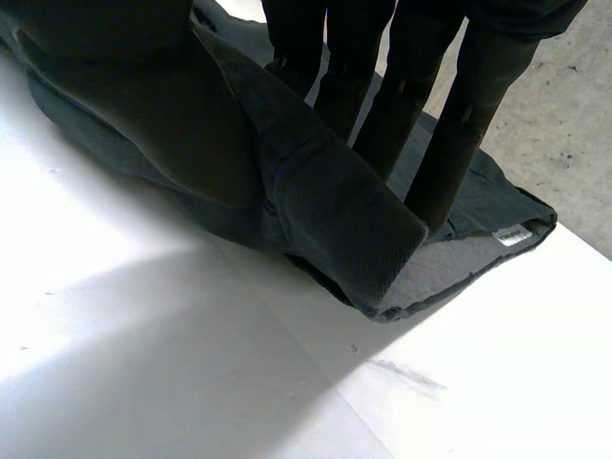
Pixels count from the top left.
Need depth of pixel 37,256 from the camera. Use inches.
5.0
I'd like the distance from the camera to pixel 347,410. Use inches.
5.5
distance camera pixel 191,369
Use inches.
4.9
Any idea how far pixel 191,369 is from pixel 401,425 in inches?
3.3
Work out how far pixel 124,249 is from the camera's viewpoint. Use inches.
5.7
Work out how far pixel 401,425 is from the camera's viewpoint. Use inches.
5.8
